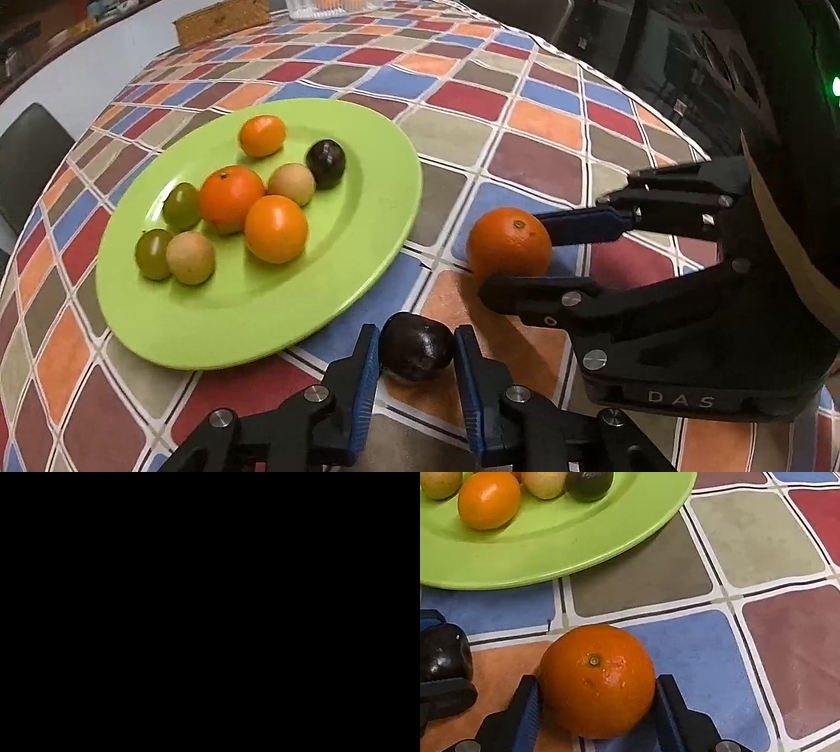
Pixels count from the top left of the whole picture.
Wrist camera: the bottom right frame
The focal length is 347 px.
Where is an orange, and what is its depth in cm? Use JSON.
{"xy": [597, 679], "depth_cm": 10.1}
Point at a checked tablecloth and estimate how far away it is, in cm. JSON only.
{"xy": [817, 552], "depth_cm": 17.2}
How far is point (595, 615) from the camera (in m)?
0.152
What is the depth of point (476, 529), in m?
0.169
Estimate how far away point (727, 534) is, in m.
0.179
